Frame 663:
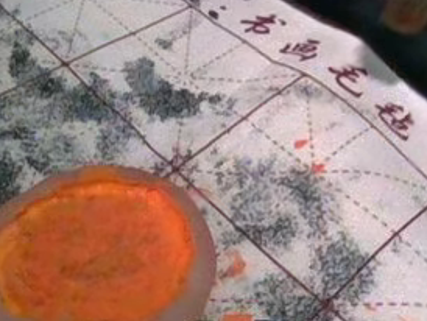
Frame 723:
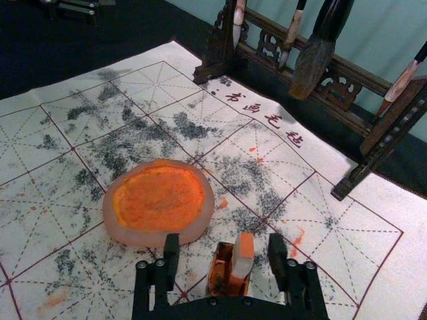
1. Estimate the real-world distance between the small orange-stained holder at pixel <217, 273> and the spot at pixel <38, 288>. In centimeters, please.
14.4
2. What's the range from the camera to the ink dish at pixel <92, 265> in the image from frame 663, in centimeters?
25.4
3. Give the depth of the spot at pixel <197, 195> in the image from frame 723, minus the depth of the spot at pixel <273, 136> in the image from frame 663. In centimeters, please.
-7.7
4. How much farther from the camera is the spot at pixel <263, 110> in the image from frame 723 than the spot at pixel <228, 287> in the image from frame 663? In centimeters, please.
7.9
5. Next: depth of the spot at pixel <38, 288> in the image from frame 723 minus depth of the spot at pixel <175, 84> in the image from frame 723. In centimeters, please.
-18.3
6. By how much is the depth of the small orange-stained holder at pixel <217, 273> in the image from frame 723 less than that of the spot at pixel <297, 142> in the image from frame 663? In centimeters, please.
14.1
